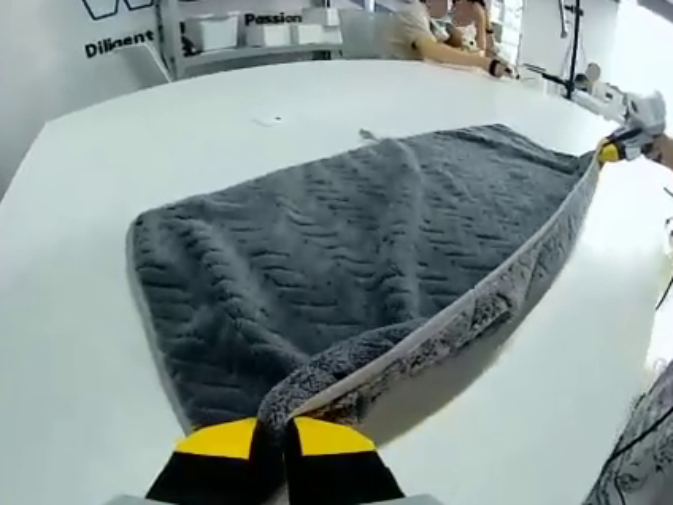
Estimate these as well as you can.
Is point 196,491 set back farther from the camera than point 515,213? (yes/no)
No.

Is the separation between point 40,353 and the camera under 40cm? (yes/no)
Yes.

How far away from the viewer does point 391,24 sit?
The estimated depth of point 391,24 from the camera is 149.1cm.

In terms of distance to the camera, which is greater: point 499,148 or point 376,48?
Between point 499,148 and point 376,48, the greater distance from the camera belongs to point 376,48.

Is point 307,170 less than 10cm out from the lens? (yes/no)
No.

